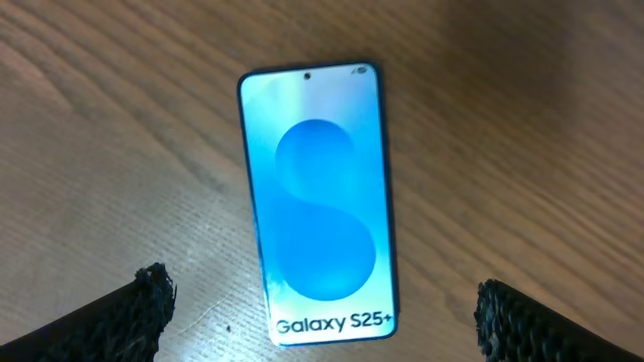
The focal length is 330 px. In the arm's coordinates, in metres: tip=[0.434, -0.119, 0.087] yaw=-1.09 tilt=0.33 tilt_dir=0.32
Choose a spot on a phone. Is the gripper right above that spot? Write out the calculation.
Phone: pixel (312, 107)
Spot straight below the gripper: (314, 222)
Gap right in the picture ≈ -0.002 m
Gap up in the picture ≈ 0.062 m
Picture right, in the arm's axes = (cos(yaw), sin(yaw)) = (cos(-1.09), sin(-1.09)) = (0.462, -0.887)
Picture up, in the arm's axes = (-sin(yaw), cos(yaw)) = (0.887, 0.462)
Move = gap right · picture right + gap up · picture up = -0.002 · (0.462, -0.887) + 0.062 · (0.887, 0.462) = (0.054, 0.030) m
Goal = tip + move = (0.434, -0.119) + (0.054, 0.030) = (0.488, -0.089) m
Length of the move = √(0.054² + 0.030²) = 0.062 m
Lined up (within 0.02 m)? 0.062 ≥ 0.02, so no
